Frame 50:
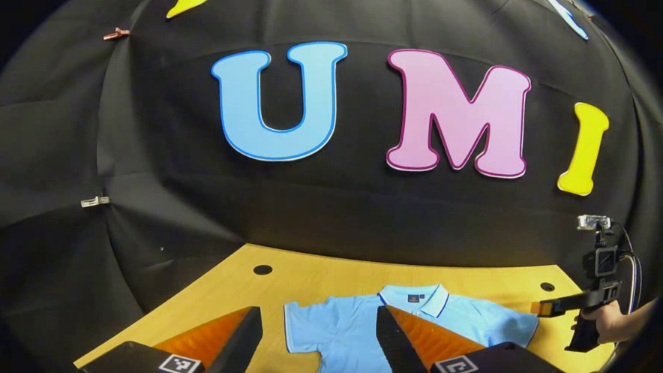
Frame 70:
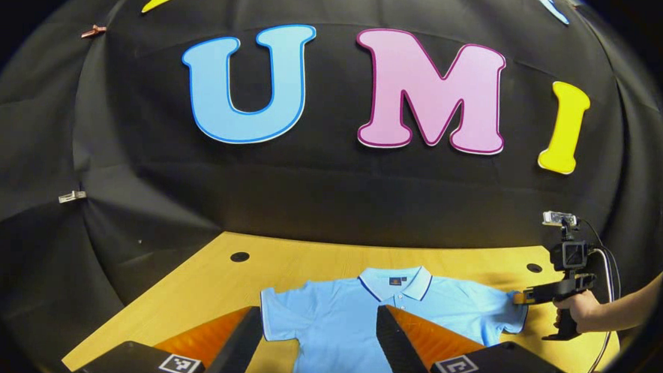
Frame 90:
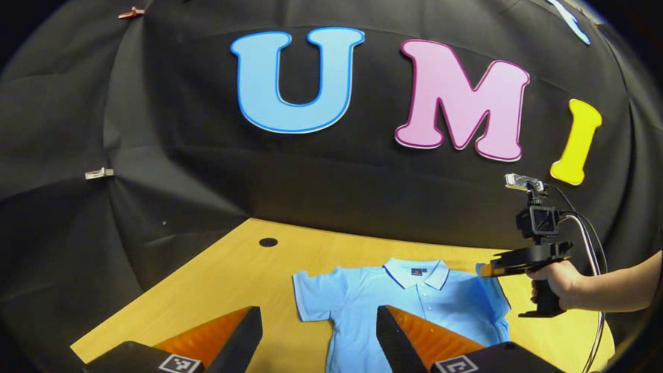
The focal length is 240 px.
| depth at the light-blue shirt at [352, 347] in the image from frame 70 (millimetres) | 300 |
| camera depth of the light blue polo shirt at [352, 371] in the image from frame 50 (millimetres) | 276 |
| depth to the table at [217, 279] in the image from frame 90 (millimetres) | 436 |
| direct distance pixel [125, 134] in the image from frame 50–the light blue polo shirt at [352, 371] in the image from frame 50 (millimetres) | 896 |
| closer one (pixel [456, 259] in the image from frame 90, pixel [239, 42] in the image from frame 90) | pixel [239, 42] in the image from frame 90 |
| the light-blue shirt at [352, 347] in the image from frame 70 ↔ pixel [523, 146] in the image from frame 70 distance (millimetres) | 618 |
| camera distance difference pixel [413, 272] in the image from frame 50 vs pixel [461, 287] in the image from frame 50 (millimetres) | 93 |
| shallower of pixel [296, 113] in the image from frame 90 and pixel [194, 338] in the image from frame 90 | pixel [194, 338] in the image from frame 90 |
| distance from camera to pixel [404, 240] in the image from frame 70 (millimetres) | 615 |
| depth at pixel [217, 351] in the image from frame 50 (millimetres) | 76 |
